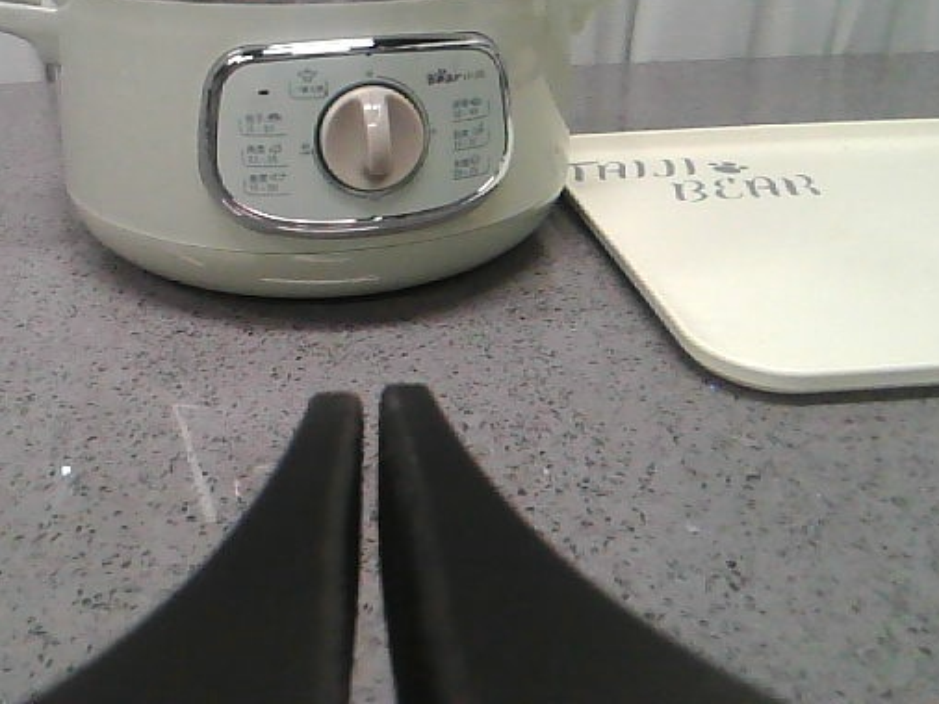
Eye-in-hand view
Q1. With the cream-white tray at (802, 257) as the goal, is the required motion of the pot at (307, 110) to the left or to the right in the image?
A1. Right

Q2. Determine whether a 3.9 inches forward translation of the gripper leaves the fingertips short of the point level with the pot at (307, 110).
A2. Yes

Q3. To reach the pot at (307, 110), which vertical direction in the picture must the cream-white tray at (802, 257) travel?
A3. Up

